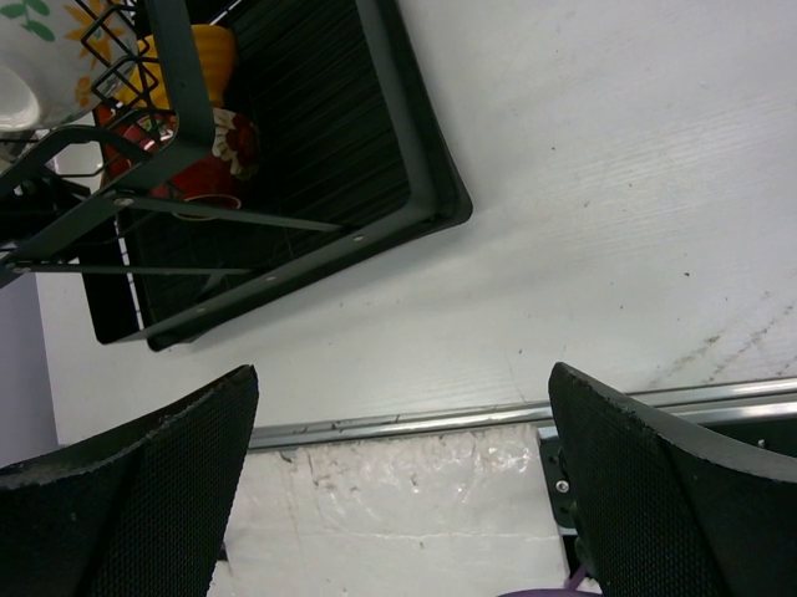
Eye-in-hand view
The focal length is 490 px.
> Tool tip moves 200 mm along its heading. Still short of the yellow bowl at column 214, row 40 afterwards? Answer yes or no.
Yes
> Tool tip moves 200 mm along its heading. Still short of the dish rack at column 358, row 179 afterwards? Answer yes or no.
Yes
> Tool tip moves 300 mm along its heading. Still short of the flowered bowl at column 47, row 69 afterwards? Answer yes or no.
No
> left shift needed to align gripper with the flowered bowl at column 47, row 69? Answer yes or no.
Yes
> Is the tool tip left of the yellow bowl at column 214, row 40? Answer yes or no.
No
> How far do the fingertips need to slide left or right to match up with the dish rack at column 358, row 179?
Close to 44 mm to the left.
